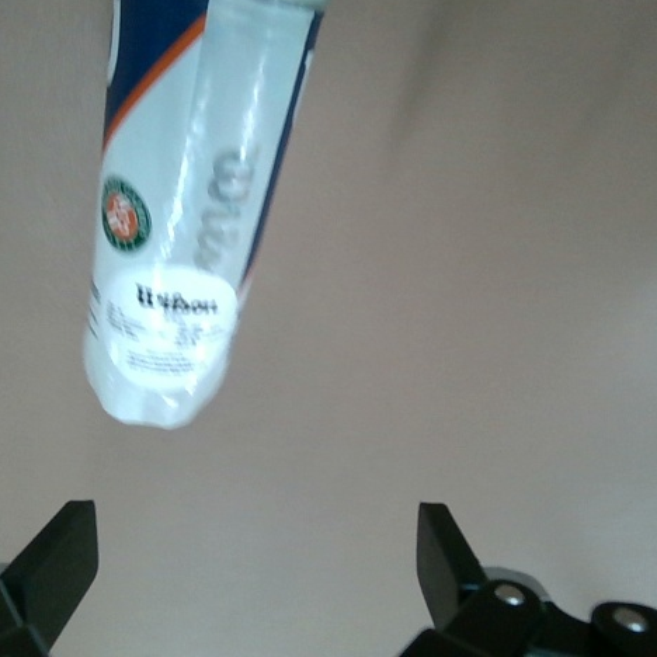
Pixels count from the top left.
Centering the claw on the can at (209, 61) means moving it 1.6 cm left and 14.6 cm up.
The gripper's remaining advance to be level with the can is 2.2 cm.
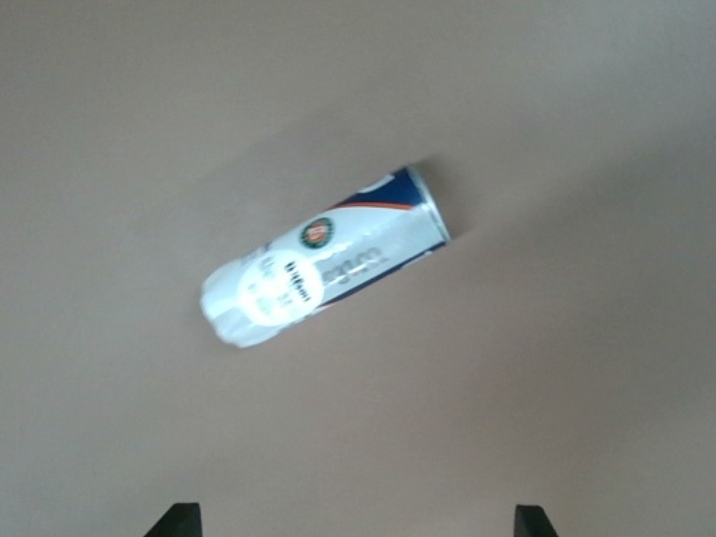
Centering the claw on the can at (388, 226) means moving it 0.8 cm right and 12.4 cm up.
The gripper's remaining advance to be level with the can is 26.0 cm.
